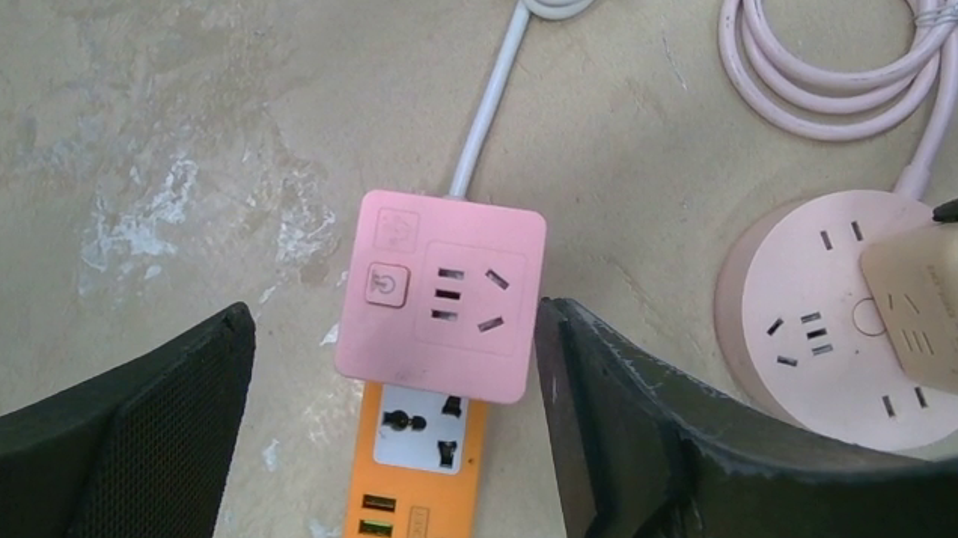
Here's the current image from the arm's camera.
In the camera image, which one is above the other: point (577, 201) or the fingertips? Point (577, 201)
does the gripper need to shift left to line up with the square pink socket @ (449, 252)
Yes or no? No
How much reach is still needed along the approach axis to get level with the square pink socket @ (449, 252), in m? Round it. 0.04 m
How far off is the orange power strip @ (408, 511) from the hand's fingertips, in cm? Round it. 13 cm
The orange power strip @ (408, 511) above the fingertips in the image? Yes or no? No
